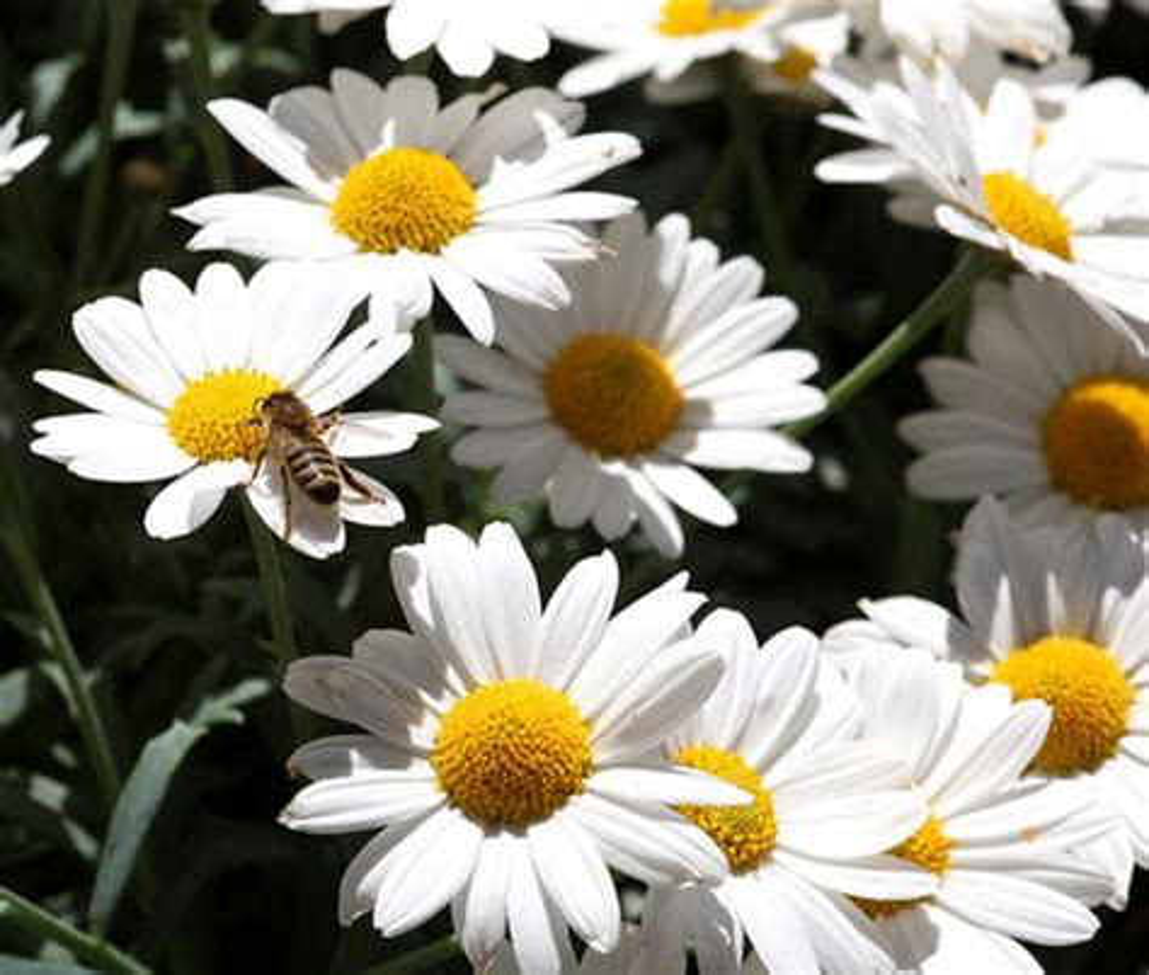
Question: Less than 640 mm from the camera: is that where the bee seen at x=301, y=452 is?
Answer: Yep

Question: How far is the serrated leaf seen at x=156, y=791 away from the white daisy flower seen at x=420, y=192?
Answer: Roughly 69 mm

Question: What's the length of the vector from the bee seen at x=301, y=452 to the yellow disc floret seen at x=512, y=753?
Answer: Roughly 35 mm

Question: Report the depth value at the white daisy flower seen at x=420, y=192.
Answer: Roughly 336 mm

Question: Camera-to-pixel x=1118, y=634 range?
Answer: Roughly 347 mm

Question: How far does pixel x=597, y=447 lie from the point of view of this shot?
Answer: Roughly 351 mm

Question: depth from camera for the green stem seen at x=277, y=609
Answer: Roughly 311 mm

